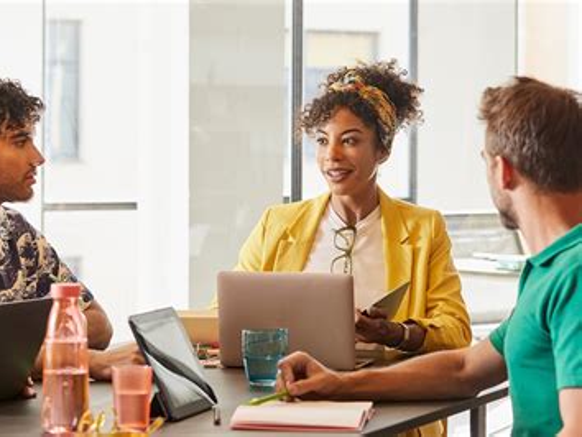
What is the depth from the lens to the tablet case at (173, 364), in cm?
282.8
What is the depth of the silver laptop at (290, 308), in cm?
331.2
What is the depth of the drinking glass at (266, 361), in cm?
313.9
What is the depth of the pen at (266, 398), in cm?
285.0
